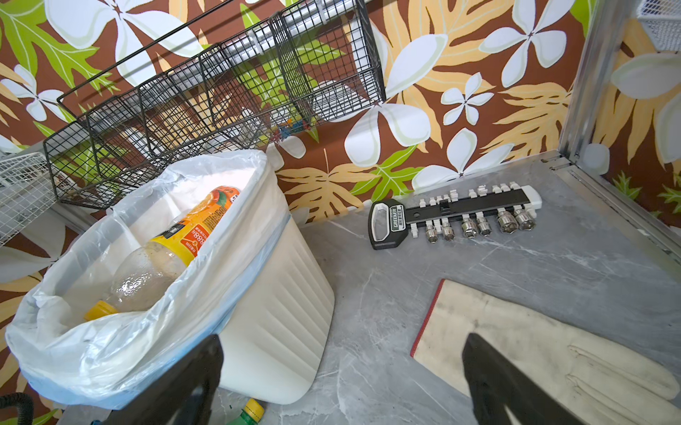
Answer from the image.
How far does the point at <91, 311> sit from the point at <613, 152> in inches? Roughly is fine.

about 32 inches

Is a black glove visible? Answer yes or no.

no

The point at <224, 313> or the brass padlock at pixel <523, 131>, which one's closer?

not found

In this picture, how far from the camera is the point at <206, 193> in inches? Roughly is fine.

about 15 inches

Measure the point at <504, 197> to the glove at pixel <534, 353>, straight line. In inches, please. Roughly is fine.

about 10 inches

